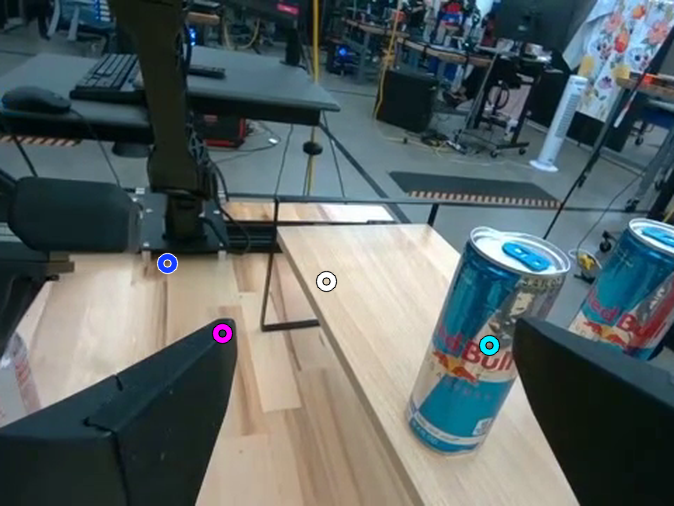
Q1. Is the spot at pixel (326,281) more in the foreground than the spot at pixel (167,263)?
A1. yes

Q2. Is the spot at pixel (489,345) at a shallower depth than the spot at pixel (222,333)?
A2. no

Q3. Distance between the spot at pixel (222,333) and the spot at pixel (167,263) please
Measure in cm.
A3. 60.2

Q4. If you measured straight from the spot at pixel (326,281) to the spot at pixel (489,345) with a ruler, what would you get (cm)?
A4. 20.9

